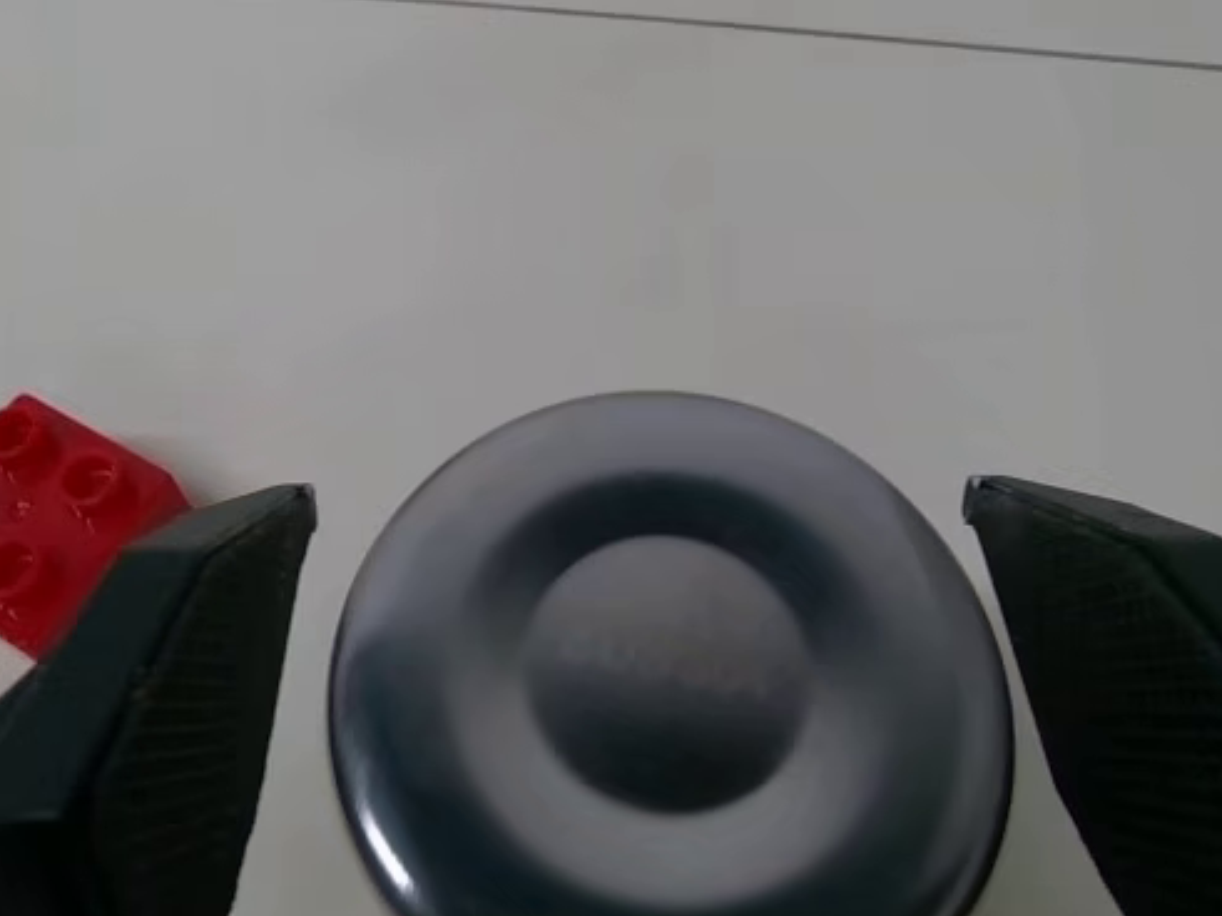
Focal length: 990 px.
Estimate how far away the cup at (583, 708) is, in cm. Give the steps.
Actual size: about 5.5 cm
Opposite edges: (329, 708), (1009, 708)
Size in pixels = 1009 - 329 = 680 px
Distance = focal length * actual size / size in pixels = 990 * 5.5 / 680 = 8.0 cm
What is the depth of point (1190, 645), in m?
0.07
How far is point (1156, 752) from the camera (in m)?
0.07
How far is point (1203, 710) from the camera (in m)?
0.07
